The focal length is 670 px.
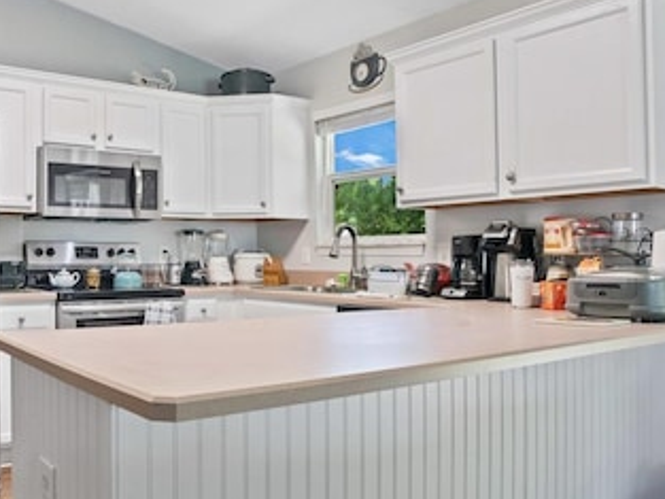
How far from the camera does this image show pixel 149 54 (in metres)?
4.60

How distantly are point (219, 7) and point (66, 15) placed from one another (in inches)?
41.7

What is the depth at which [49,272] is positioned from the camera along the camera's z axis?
158 inches

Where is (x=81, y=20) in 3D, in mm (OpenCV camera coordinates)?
(-1667, -1518, 4287)

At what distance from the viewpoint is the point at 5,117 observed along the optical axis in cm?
363

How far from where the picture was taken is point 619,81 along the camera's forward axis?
9.01 ft

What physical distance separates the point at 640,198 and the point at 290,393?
94.7 inches

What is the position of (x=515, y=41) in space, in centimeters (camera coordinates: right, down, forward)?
(75, -88, 304)

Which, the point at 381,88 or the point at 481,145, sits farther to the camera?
the point at 381,88

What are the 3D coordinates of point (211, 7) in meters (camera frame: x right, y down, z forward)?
(-0.75, -1.47, 4.07)

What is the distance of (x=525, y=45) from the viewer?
118 inches

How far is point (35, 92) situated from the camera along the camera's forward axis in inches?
148

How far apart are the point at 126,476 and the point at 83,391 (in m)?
0.16

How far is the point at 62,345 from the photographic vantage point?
1354 mm

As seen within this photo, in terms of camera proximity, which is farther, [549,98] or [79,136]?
[79,136]

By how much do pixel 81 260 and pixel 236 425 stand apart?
10.7ft

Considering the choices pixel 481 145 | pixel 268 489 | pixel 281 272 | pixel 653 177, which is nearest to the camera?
pixel 268 489

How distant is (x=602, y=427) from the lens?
221cm

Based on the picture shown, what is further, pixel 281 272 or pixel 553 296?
pixel 281 272

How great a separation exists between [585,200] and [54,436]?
2577 millimetres

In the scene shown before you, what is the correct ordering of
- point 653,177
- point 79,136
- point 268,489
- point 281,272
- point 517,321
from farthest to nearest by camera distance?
point 281,272 → point 79,136 → point 653,177 → point 517,321 → point 268,489

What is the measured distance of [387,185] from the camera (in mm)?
4250

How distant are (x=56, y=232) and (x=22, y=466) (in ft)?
9.41
